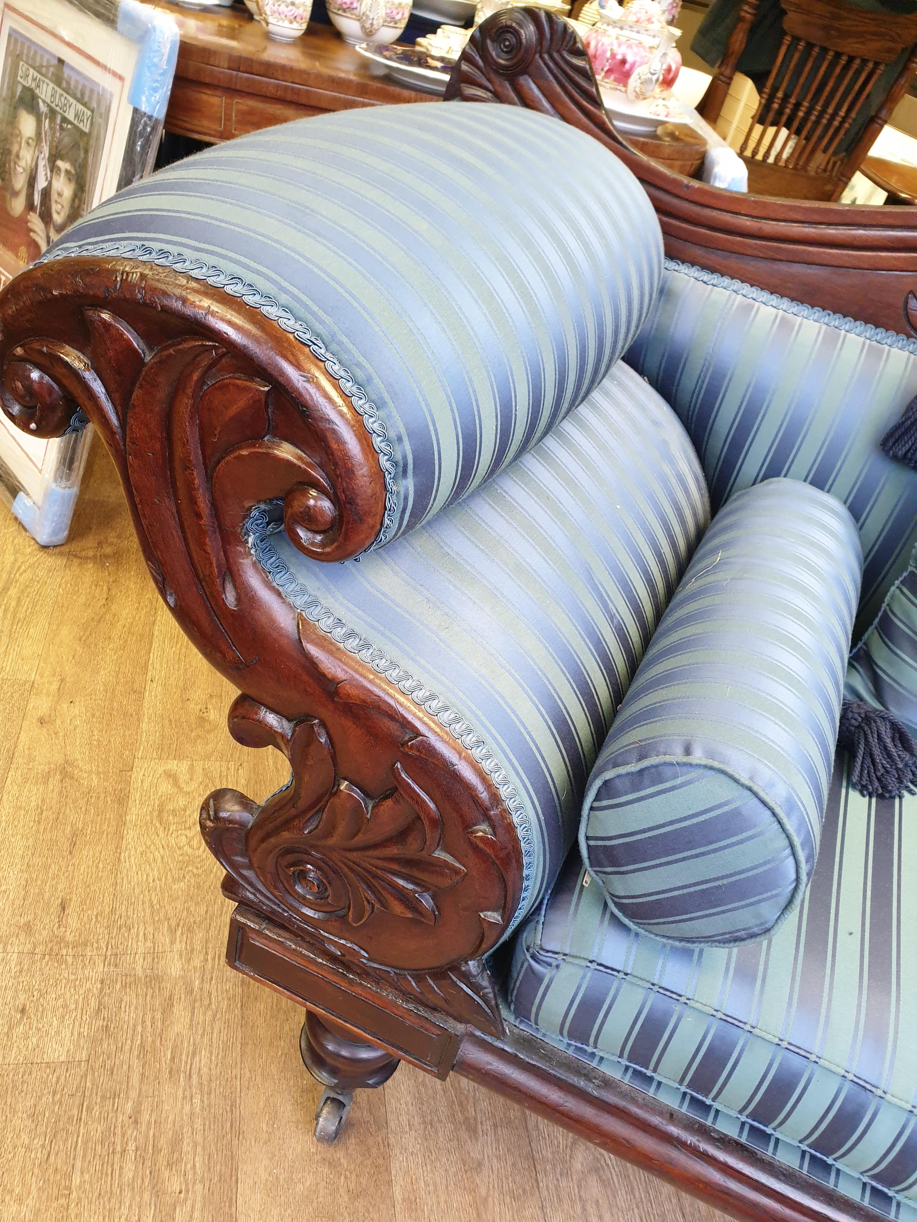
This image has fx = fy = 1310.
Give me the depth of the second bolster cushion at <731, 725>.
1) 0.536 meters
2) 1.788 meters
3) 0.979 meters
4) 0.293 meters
3
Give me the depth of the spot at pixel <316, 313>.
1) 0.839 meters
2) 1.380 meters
1
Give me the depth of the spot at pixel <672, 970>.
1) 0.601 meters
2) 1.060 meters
2
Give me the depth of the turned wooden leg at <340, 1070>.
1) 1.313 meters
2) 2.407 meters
1
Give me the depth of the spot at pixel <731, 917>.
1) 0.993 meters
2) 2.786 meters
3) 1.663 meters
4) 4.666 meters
1
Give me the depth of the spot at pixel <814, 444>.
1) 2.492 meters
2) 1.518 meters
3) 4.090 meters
2
